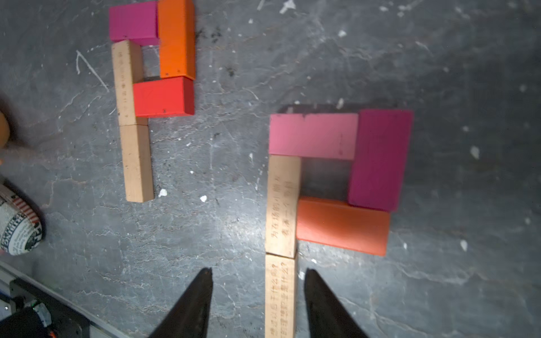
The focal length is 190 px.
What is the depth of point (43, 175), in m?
0.278
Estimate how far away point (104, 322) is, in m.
0.266
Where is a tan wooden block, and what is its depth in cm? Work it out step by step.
Pixel: (284, 166)
Edge pixels: (280, 255), (285, 156)
Size in pixels = √((285 − 280)² + (255 − 156)²) = 99 px
True size ≈ 7.6 cm
Depth = focal length × true size / size in pixels = 190 × 7.6 / 99 = 14.6 cm
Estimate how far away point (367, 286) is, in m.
0.148
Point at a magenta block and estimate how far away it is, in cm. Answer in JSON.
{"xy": [384, 129], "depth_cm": 12.0}
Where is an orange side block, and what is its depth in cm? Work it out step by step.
Pixel: (337, 224)
Edge pixels: (338, 247), (346, 203)
Size in pixels = √((346 − 338)² + (247 − 203)²) = 45 px
True size ≈ 3.0 cm
Depth = focal length × true size / size in pixels = 190 × 3.0 / 45 = 12.7 cm
